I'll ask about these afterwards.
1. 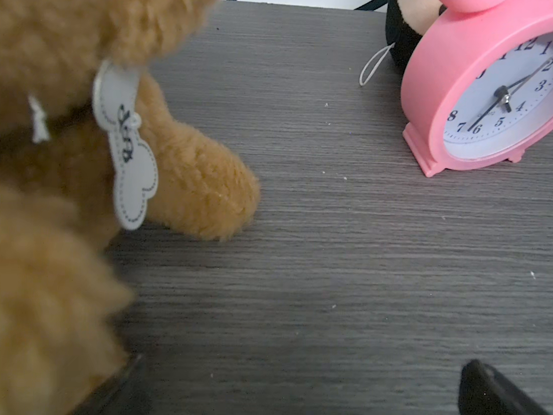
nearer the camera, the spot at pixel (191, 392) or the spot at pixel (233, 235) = spot at pixel (191, 392)
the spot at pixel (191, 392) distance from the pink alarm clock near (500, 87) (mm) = 211
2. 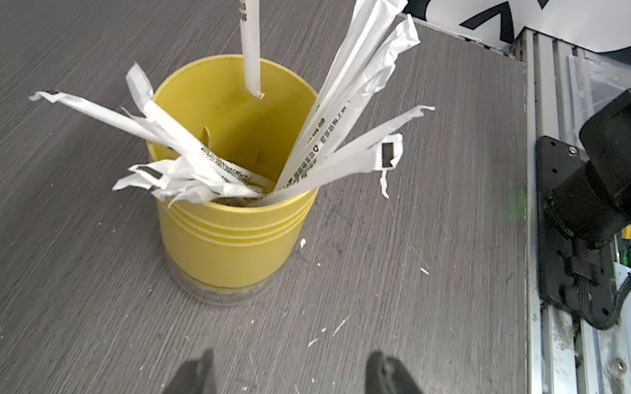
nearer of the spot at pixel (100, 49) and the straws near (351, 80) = straws near (351, 80)
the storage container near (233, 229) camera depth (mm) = 248
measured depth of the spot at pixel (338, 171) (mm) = 212
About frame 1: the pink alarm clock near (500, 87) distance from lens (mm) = 175
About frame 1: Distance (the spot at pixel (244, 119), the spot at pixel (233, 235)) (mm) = 94
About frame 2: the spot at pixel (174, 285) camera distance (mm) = 361
